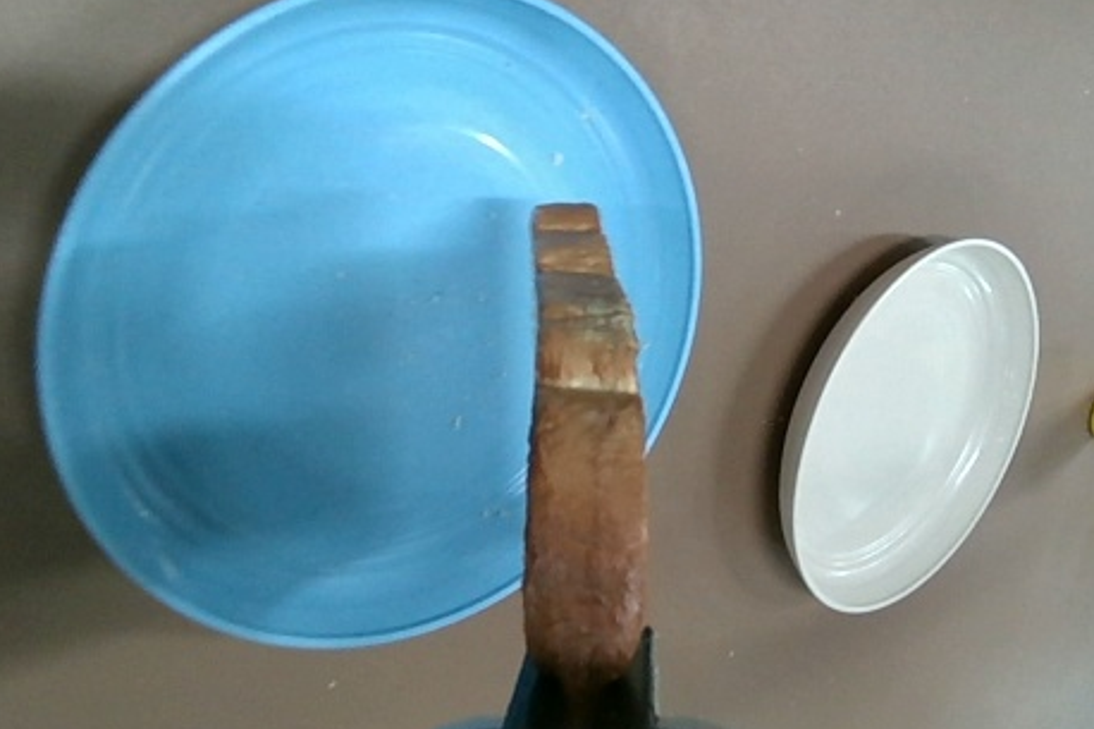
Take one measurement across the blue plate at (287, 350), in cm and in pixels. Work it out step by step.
Actual size: about 19.6 cm
Edges: (120, 566), (607, 43)
Size in pixels = sqrt((607 - 120)^2 + (566 - 43)^2) = 715 px
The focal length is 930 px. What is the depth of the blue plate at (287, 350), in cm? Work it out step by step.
Distance from the camera = focal length * actual size / size in pixels = 930 * 19.6 / 715 = 25.5 cm
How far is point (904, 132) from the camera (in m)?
0.42
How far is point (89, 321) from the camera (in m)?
0.22
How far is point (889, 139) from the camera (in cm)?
42.0
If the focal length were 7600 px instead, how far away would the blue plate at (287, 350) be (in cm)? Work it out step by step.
Distance from the camera = focal length * actual size / size in pixels = 7600 * 19.6 / 715 = 208.3 cm
